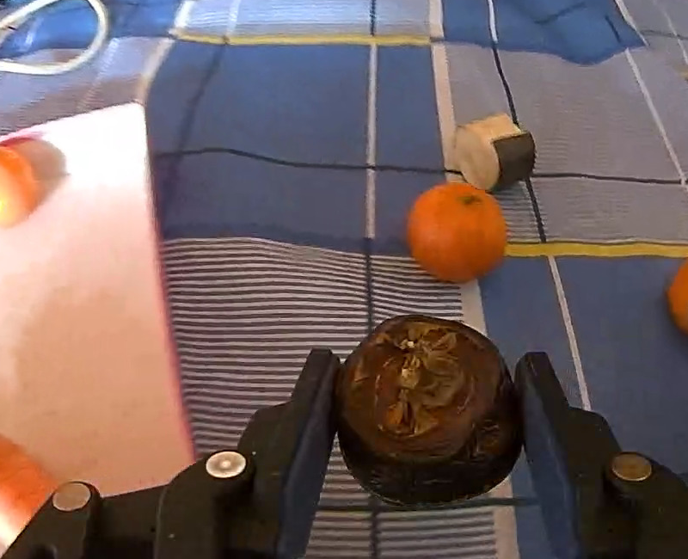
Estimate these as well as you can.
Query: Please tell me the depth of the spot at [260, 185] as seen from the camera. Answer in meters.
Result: 0.241
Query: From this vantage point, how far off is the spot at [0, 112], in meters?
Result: 0.281
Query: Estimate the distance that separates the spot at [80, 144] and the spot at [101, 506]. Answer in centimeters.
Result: 20.9
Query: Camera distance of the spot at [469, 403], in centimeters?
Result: 10.5
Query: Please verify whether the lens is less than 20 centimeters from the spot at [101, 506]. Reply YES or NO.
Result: YES
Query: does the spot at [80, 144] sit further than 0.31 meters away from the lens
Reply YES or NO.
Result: NO
